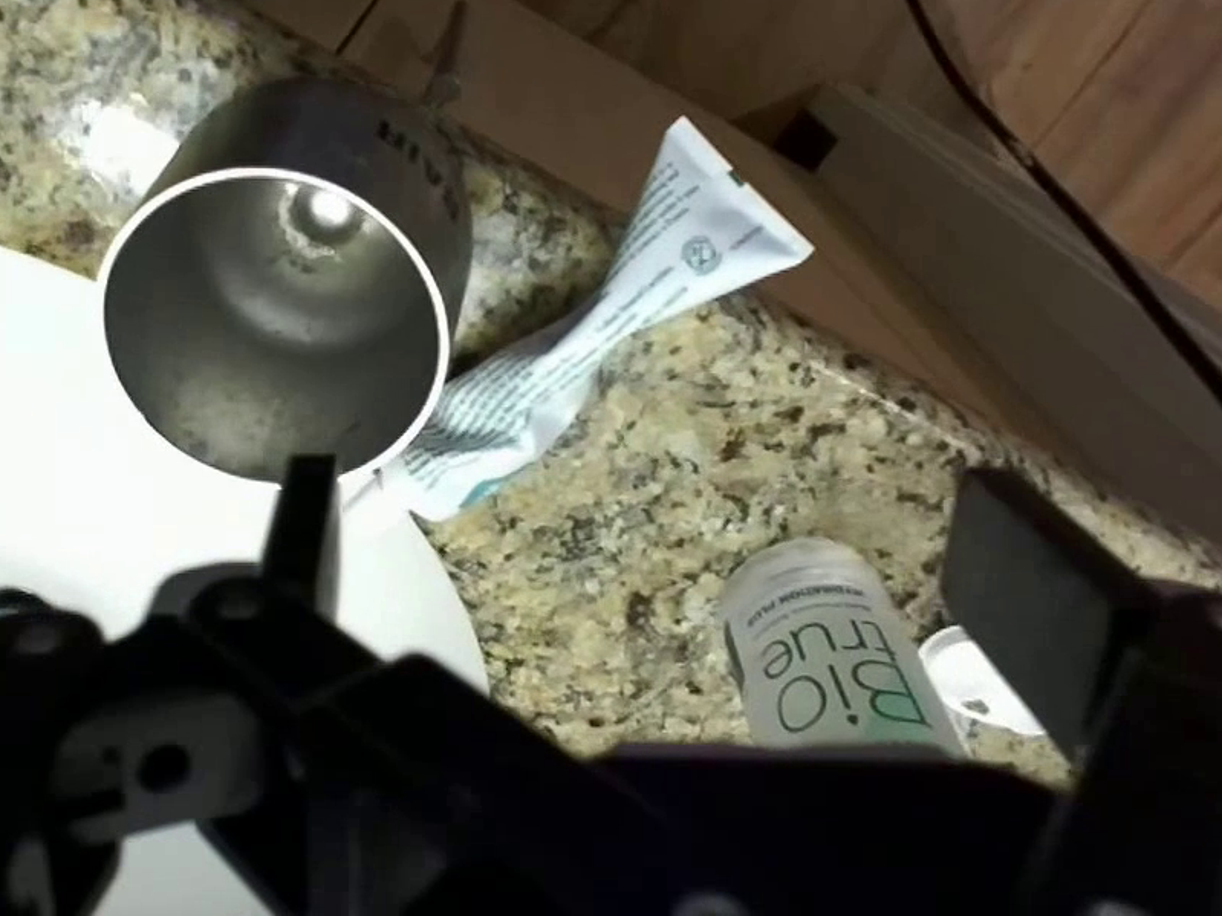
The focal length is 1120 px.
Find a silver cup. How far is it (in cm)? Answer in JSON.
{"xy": [294, 248], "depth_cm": 36.2}
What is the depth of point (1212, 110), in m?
1.161
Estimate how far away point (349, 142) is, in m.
0.268
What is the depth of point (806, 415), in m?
0.377
